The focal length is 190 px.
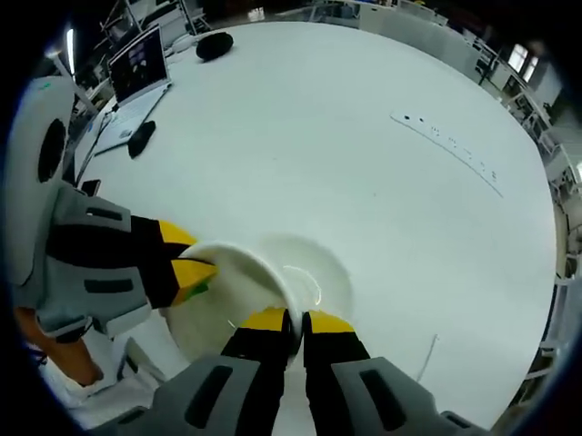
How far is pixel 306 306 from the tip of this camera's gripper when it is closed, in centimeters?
7.7

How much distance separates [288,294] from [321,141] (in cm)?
23.6

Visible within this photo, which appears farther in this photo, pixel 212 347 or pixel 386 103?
pixel 386 103

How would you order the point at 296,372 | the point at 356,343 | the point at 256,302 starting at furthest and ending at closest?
the point at 296,372
the point at 256,302
the point at 356,343

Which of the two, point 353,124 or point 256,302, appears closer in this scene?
point 256,302

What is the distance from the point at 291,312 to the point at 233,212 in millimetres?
179

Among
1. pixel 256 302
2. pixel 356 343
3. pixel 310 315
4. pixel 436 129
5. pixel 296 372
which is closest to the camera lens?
pixel 356 343

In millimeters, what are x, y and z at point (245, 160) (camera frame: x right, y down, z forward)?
(-73, -87, 268)

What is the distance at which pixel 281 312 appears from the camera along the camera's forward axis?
9.5 cm

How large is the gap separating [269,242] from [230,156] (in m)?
0.15

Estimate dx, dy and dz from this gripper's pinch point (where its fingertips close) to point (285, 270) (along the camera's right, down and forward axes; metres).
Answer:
(-0.023, 0.002, 0.081)

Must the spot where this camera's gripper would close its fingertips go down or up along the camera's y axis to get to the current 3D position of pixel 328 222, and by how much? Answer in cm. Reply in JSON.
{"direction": "up", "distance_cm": 5.1}

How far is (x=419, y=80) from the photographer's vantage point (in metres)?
0.32

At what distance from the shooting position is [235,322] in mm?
120

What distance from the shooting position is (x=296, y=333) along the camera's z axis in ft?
0.30

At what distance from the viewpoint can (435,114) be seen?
27.8 centimetres

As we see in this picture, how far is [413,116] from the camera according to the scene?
277 millimetres

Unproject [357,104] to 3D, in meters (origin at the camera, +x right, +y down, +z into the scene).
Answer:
(0.114, -0.210, 0.292)

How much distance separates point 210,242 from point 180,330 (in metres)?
0.08

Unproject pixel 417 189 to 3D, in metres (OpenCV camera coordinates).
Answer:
(0.174, -0.042, 0.231)

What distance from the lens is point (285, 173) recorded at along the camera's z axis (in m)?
0.26

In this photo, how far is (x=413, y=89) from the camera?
30.8cm

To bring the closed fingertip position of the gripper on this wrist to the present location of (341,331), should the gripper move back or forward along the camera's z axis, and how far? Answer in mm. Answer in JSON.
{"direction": "back", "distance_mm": 50}

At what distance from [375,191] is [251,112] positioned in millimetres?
252

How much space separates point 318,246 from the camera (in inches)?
8.41

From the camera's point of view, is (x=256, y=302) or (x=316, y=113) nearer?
(x=256, y=302)

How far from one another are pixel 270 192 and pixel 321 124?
14.0 centimetres
